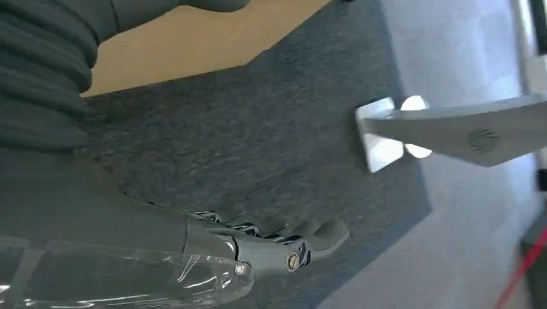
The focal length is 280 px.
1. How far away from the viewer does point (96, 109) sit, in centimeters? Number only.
73.7
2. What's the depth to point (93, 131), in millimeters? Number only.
732
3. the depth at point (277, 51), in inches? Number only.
41.7
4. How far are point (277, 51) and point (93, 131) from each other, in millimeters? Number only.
676
